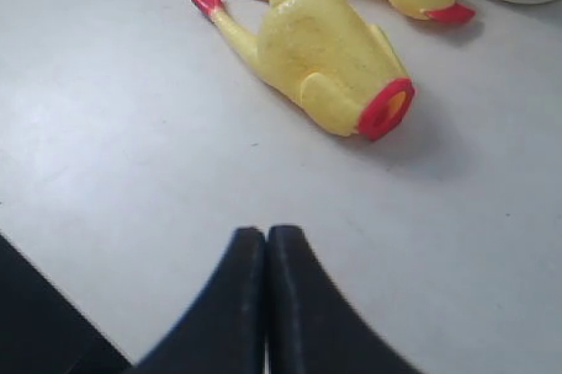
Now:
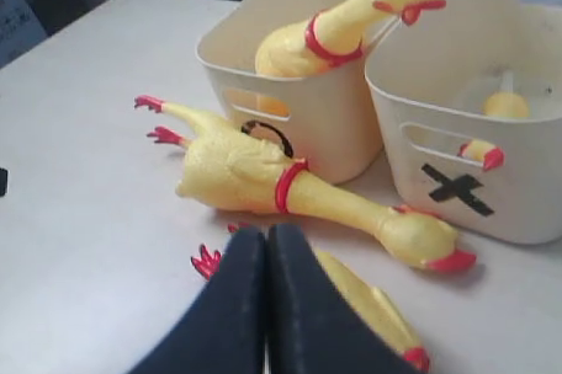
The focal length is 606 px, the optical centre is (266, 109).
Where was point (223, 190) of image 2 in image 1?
out of view
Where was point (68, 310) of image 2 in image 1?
[62, 27]
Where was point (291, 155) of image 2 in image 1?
out of view
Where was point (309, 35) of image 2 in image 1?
out of view
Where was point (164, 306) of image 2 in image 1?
[159, 32]
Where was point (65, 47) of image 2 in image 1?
out of view
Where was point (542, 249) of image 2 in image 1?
[539, 10]
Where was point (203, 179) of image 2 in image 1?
out of view
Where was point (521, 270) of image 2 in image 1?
[514, 27]
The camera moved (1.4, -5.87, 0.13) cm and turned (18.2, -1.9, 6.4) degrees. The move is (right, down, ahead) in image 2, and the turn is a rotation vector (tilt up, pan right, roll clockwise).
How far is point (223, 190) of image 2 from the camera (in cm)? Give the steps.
In image 1: out of view, so can't triangulate
Estimated depth ≈ 55.3 cm
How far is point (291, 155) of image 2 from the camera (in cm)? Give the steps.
In image 1: out of view, so can't triangulate
Estimated depth ≈ 57.0 cm
